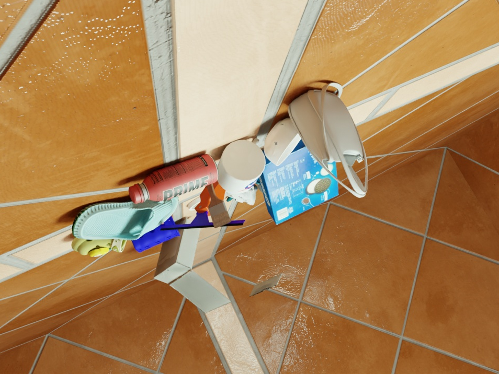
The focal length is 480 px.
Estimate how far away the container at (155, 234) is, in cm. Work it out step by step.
Endpoints: (132, 244), (175, 223)
Physical size ≈ 12.0 cm
Apparent size = √((175 − 132)² + (244 − 223)²) = 48 px
Depth = focal length × physical size ÷ apparent size = 480 × 12.0 ÷ 48 = 120.0 cm
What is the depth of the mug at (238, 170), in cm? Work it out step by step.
Endpoints: (238, 139), (238, 193)
Physical size ≈ 11.6 cm
Apparent size = 193 − 139 = 54 px
Depth = focal length × physical size ÷ apparent size = 480 × 11.6 ÷ 54 = 103.1 cm
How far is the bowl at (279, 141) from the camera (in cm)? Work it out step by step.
Endpoints: (295, 125), (266, 157)
Physical size ≈ 9.0 cm
Apparent size = √((295 − 266)² + (157 − 125)²) = 43 px
Depth = focal length × physical size ÷ apparent size = 480 × 9.0 ÷ 43 = 100.5 cm
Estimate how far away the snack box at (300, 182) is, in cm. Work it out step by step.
Endpoints: (268, 211), (333, 177)
Physical size ≈ 19.2 cm
Apparent size = √((333 − 268)² + (211 − 177)²) = 73 px
Depth = focal length × physical size ÷ apparent size = 480 × 19.2 ÷ 73 = 126.2 cm
